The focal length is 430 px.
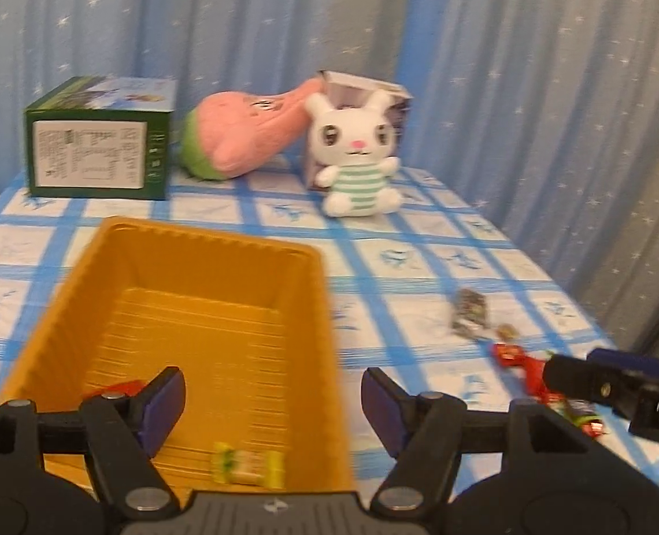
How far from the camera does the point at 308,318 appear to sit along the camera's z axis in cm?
35.7

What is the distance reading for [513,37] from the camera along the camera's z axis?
0.764m

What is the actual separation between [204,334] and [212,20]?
671mm

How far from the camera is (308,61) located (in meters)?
0.779

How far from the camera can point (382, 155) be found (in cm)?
60.5

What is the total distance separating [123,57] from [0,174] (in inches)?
19.78

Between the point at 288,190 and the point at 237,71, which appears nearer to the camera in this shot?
the point at 288,190

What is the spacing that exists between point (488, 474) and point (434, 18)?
2.783ft

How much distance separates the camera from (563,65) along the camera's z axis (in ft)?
2.558

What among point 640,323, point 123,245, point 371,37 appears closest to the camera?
point 123,245

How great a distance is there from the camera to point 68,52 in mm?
717

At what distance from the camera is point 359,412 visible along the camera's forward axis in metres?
0.346

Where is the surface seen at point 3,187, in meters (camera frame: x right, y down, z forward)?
(-0.867, -0.222, 0.900)

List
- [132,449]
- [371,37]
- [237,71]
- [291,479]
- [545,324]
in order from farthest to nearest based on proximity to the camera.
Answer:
[237,71], [371,37], [545,324], [291,479], [132,449]

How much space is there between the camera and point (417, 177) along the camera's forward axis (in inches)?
34.90

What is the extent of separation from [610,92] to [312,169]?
82.3cm

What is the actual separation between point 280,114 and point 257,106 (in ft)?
0.140

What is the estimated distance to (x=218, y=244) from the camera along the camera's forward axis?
39.6 cm

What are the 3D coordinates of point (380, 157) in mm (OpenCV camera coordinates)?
(76, -158, 607)

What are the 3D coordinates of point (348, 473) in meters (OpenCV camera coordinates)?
(0.014, 0.116, 0.224)

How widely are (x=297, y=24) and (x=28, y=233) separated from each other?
65.2cm

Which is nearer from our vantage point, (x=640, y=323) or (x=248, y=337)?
(x=248, y=337)

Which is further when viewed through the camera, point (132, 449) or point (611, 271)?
point (611, 271)
